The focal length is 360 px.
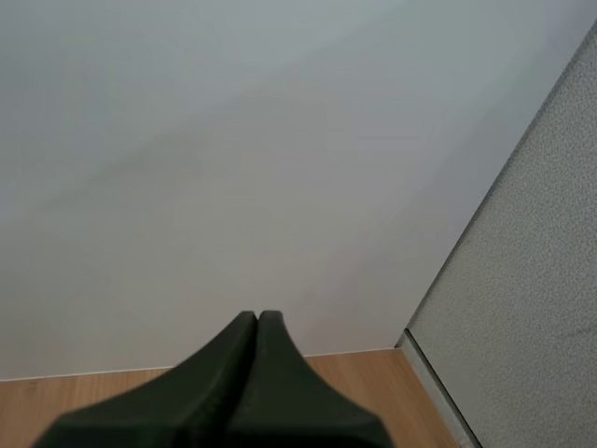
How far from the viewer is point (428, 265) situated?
518 millimetres

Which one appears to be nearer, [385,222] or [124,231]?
[124,231]

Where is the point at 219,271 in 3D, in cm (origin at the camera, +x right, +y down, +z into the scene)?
(-9.5, 5.1, 42.4)

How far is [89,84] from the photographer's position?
27.6 centimetres

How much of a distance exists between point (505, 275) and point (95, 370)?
0.54m

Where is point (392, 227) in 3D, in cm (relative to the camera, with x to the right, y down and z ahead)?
(11.4, -0.1, 45.2)

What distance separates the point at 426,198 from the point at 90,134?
358 millimetres

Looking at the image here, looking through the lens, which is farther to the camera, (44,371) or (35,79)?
(44,371)

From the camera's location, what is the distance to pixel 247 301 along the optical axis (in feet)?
1.54

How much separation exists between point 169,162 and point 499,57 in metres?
0.33

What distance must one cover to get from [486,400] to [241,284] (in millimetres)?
350

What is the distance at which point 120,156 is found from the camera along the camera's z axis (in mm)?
315

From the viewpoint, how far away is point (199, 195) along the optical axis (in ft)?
1.18

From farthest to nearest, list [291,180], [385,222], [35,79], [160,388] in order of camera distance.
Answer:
1. [385,222]
2. [291,180]
3. [35,79]
4. [160,388]

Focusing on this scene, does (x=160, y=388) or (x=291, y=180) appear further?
(x=291, y=180)

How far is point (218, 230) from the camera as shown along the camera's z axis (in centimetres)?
38.9

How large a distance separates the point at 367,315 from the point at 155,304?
0.31 m

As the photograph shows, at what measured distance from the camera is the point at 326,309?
0.52m

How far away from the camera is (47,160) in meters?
0.30

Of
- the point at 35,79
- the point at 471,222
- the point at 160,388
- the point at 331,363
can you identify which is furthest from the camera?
the point at 331,363

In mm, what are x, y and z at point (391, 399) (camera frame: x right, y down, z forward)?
(136, 258, 542)

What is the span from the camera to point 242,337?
94 mm

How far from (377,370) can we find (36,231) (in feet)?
1.65
